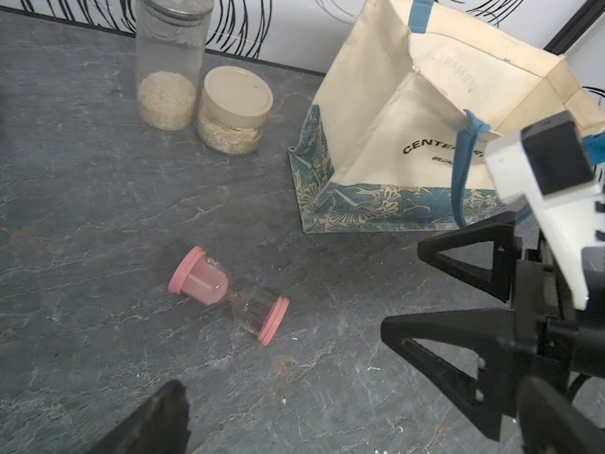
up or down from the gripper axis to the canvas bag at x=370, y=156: down
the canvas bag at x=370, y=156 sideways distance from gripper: 2.0 cm to the right
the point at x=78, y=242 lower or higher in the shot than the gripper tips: higher
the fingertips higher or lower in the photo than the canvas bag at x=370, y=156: lower
